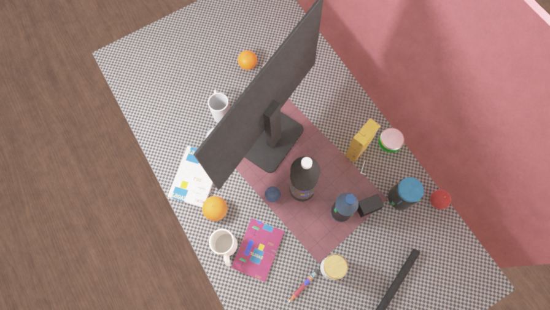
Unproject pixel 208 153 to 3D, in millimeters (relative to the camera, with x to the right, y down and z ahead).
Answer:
(-163, -4, 956)

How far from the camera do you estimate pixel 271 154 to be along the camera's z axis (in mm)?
1394

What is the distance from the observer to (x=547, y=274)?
2.050 meters

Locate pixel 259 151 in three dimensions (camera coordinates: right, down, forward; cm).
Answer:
(-5.6, -1.4, 140.0)

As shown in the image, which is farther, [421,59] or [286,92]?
[421,59]

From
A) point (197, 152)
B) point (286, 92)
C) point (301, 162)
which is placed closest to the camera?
point (197, 152)

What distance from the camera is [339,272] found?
45.96 inches

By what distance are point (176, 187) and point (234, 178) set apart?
204 millimetres

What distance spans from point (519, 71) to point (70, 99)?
2.397 metres

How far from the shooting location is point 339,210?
3.890 ft

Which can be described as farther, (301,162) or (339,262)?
(339,262)

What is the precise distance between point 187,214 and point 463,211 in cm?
113.9

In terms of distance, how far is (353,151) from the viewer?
131.2 cm

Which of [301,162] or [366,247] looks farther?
[366,247]

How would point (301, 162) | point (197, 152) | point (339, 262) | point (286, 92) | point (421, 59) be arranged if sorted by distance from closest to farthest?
1. point (197, 152)
2. point (301, 162)
3. point (339, 262)
4. point (286, 92)
5. point (421, 59)

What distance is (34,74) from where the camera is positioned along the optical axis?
8.239ft

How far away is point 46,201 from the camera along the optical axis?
2240 millimetres

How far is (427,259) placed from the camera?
1278mm

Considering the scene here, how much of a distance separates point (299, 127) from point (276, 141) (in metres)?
0.105

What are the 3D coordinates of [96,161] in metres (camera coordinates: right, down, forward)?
(-1.062, 0.038, 2.310)

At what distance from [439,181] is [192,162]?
3.471 feet

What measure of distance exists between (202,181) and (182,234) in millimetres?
912

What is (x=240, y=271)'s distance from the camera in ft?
4.163
